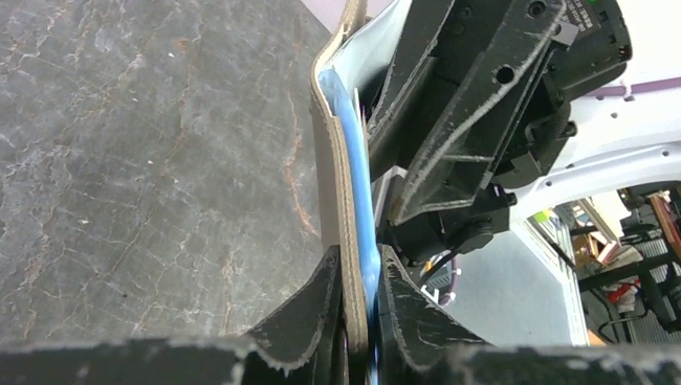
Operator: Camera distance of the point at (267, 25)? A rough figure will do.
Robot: 56 cm.
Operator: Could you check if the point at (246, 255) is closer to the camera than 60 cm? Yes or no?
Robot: Yes.
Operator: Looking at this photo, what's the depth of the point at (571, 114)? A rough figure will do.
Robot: 34 cm.
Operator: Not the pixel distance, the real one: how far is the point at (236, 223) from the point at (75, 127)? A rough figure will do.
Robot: 14 cm.
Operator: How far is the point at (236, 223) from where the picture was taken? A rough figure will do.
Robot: 39 cm.
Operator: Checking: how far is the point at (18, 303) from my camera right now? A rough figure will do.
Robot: 26 cm.
